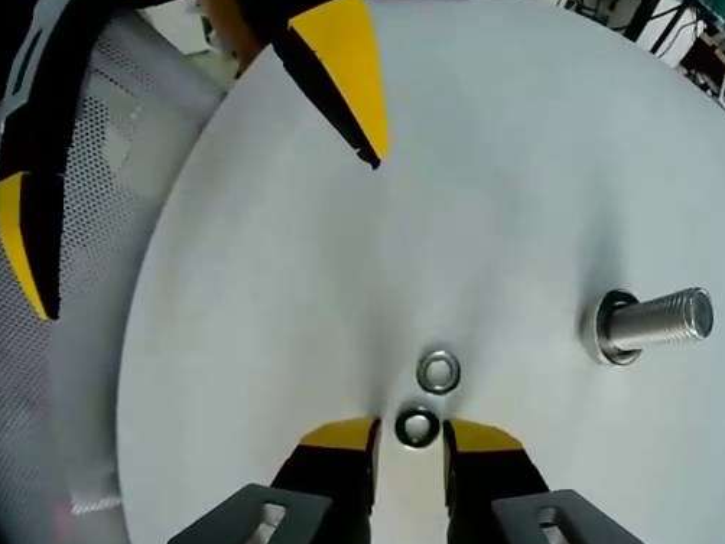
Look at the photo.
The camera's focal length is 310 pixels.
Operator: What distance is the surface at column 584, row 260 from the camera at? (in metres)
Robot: 0.125 metres
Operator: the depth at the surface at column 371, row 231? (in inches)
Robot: 5.6 inches
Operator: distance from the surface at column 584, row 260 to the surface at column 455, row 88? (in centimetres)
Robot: 12.9 centimetres
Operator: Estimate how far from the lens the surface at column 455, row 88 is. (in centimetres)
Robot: 16.3 centimetres
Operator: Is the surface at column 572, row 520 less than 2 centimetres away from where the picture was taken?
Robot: no
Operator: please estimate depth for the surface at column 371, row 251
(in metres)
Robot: 0.139 metres
